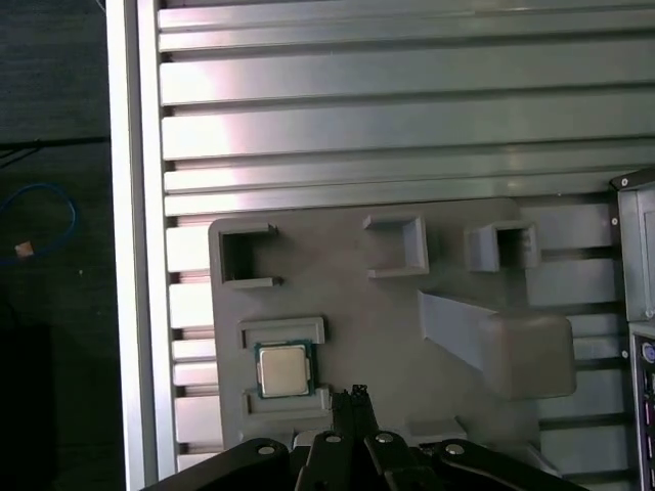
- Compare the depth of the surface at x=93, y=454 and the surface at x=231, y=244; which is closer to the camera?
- the surface at x=231, y=244
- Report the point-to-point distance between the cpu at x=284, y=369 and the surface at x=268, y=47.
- 8.9 inches
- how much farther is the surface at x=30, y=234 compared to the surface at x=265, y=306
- 33.8 inches
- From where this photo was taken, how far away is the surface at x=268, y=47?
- 11.5 inches
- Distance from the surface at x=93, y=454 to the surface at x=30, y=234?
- 25.3 inches
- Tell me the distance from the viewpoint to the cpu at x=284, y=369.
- 10.4 inches
